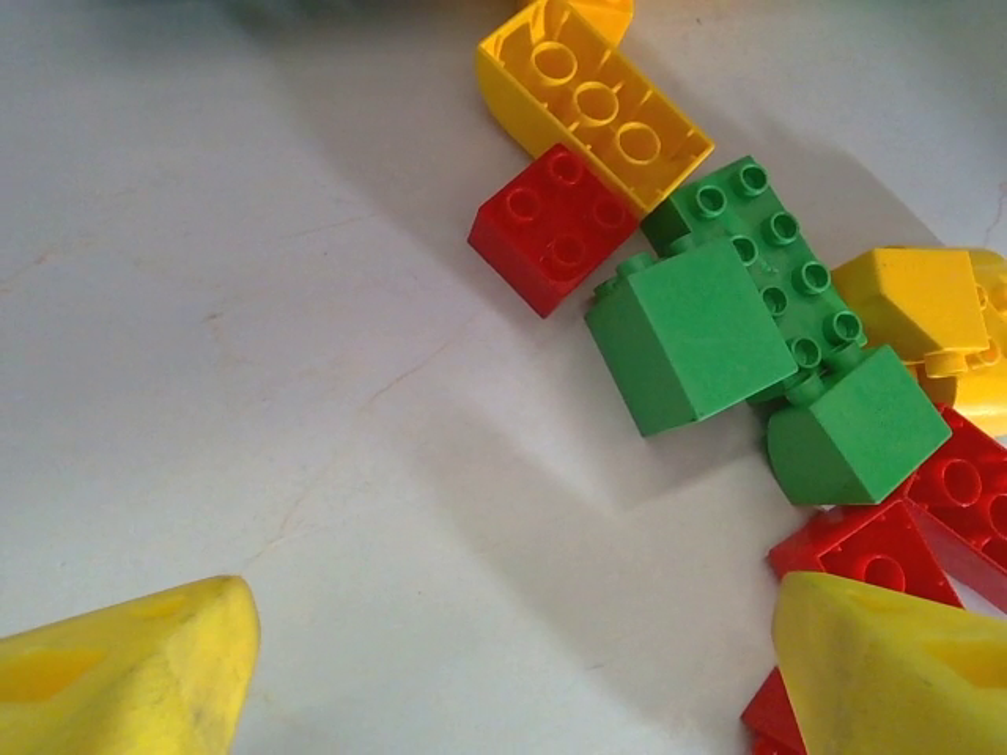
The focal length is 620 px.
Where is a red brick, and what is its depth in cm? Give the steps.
Position in the image: (551, 230)
Edge pixels: (500, 274), (597, 180)
Size in the image = sqrt((597 - 500)**2 + (274 - 180)**2) = 135 px
True size ~ 3.6 cm
Depth = focal length * true size / size in the image = 620 * 3.6 / 135 = 16.5 cm
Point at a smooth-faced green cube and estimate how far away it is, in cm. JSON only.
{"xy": [686, 329], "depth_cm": 14.8}
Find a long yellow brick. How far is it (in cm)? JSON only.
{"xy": [593, 104], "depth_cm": 17.2}
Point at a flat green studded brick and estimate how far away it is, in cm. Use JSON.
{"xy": [771, 252], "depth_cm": 17.2}
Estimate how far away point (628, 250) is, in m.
0.184
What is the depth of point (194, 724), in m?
0.078
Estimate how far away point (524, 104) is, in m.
0.166
